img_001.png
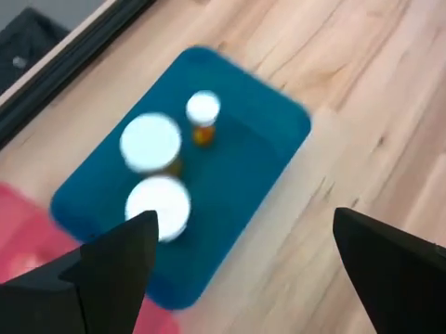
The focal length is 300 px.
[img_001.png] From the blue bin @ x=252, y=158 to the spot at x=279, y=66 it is 11.8 cm.
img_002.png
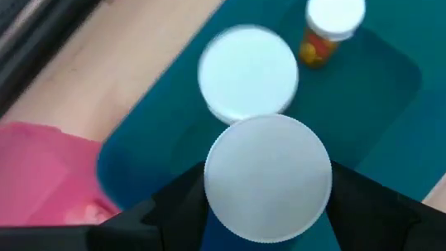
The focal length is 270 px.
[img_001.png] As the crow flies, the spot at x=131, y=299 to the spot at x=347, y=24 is 39.8 cm.
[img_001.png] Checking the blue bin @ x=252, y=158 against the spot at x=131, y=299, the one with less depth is the spot at x=131, y=299.
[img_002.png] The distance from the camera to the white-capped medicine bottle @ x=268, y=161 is 9.3 cm.
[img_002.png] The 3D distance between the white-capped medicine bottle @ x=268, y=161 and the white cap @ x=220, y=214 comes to 2.5 cm.
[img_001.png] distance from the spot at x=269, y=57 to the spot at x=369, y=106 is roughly 12.3 cm
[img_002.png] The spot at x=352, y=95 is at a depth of 18.1 cm.
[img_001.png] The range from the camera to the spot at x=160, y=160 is 22.7 cm.
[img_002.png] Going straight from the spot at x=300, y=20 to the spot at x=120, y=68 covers 13.8 cm.
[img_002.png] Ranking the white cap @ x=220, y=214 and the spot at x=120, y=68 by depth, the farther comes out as the spot at x=120, y=68.
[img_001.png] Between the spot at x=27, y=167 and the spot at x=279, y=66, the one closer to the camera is the spot at x=27, y=167.
